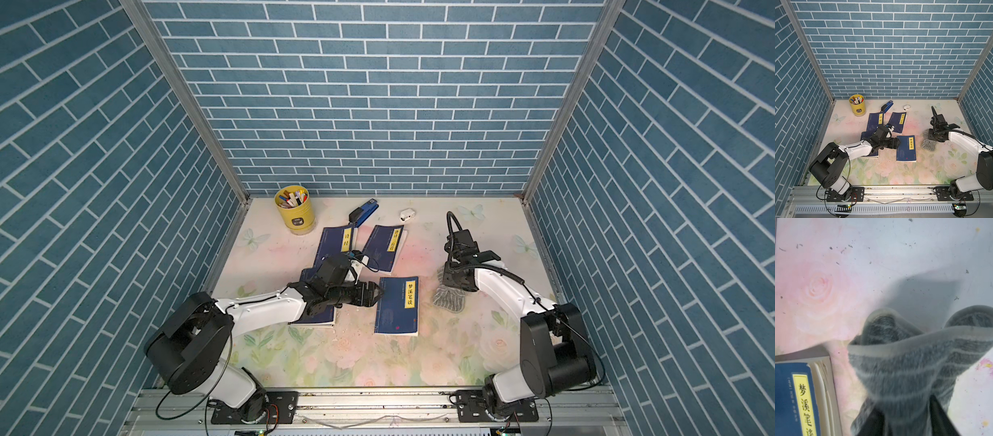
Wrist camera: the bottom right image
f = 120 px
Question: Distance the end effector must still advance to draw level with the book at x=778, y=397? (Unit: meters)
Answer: 0.042m along the approach axis.

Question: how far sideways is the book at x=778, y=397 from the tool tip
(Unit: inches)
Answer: Maybe 6.4in left.

